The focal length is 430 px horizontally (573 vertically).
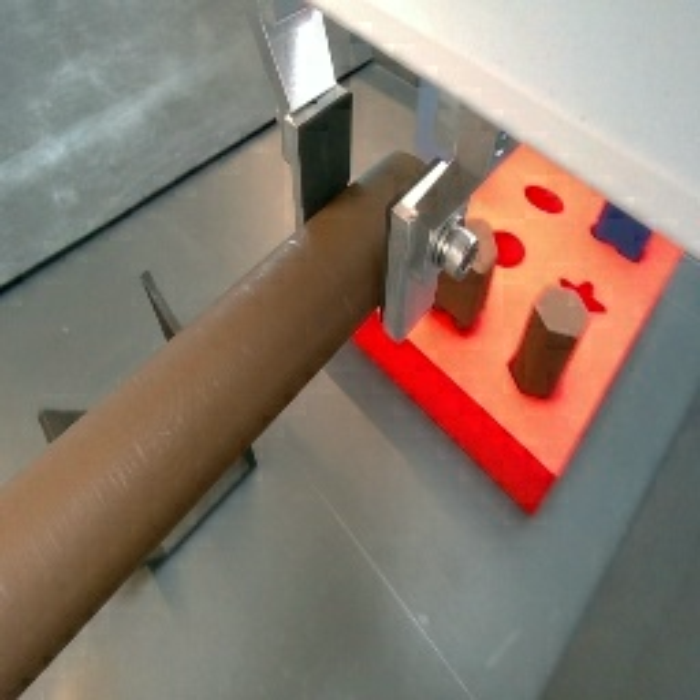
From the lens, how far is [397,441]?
334mm

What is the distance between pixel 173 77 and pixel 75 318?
240 mm

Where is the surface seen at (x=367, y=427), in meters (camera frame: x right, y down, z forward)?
(0.020, 0.047, 0.341)

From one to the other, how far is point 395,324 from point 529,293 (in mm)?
245

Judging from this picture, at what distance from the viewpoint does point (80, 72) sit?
450 mm

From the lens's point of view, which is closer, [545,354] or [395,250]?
[395,250]

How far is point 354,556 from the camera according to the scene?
0.29 meters

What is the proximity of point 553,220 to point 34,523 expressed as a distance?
0.40 metres

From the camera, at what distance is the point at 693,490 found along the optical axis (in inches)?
11.16

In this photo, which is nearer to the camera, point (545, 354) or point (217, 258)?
point (545, 354)

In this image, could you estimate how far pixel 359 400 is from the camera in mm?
353

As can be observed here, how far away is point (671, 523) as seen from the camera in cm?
27.6

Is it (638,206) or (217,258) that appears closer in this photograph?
(638,206)

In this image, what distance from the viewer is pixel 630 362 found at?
1.187 ft

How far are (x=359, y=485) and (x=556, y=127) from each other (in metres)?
0.27

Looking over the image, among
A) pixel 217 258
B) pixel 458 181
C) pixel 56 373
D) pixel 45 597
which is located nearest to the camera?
pixel 45 597

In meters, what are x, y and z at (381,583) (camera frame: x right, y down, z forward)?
(0.026, 0.118, 0.285)

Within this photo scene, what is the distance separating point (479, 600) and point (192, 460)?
9.32 inches

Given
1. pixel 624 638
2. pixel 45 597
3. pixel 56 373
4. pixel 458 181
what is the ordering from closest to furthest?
pixel 45 597 → pixel 458 181 → pixel 624 638 → pixel 56 373

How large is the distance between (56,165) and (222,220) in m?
0.17

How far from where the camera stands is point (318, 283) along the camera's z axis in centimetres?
12.1

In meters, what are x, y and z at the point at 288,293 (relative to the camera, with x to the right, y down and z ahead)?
(-0.015, -0.012, 0.119)

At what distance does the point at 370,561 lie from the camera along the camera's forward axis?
0.29 meters
